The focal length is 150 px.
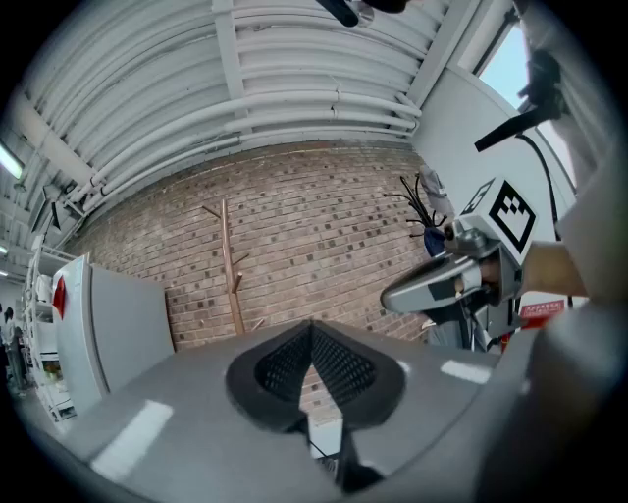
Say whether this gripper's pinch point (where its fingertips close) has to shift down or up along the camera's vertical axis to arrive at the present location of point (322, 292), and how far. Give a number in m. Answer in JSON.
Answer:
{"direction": "down", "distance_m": 0.191}

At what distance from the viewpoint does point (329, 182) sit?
42.85 inches

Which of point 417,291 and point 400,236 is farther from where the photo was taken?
point 400,236

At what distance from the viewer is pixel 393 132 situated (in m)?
1.251

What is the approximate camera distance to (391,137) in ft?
4.697

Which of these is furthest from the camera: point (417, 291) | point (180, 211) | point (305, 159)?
point (305, 159)

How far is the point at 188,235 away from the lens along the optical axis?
2.759ft

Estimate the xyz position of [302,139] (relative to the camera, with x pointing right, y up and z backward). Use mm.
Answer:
(-102, 1078, -1225)

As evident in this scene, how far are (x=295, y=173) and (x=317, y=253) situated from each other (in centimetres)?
67.2

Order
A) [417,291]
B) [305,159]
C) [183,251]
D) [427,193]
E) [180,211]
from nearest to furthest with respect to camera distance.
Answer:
[417,291] → [427,193] → [183,251] → [180,211] → [305,159]

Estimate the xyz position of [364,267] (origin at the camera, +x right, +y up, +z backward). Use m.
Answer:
(0.329, -0.110, -0.916)

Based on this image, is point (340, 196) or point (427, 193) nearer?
point (427, 193)

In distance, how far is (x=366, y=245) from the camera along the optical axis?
3.167 feet

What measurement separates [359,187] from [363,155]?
0.449 meters

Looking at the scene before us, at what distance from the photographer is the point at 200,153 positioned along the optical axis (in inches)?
40.98

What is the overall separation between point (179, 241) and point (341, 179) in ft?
4.289

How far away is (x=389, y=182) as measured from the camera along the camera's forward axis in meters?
1.184

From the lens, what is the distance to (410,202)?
786 millimetres

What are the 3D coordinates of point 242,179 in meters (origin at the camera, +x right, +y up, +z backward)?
(-0.544, 0.552, -1.014)

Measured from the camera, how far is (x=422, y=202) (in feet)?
3.743

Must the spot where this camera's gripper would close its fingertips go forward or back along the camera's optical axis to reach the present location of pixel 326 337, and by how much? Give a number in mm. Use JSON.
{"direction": "back", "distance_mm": 26}

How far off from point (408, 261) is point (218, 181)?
1580mm

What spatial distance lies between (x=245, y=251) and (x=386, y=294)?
866 mm

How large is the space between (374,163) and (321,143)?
54.1cm

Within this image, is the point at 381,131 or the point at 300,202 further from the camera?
the point at 381,131

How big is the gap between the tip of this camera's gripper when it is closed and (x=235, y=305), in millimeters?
477

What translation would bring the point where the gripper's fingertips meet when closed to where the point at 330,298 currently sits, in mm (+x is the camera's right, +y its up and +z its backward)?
(91, -226, -728)
